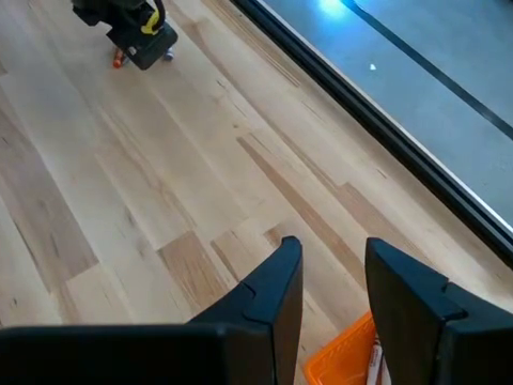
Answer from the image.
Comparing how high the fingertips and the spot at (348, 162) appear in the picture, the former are lower.
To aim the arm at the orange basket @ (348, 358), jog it 2.4 centimetres right and 18.0 centimetres down.
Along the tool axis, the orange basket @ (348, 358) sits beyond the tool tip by 12.9 centimetres.
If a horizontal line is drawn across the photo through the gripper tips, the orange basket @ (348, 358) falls below it.
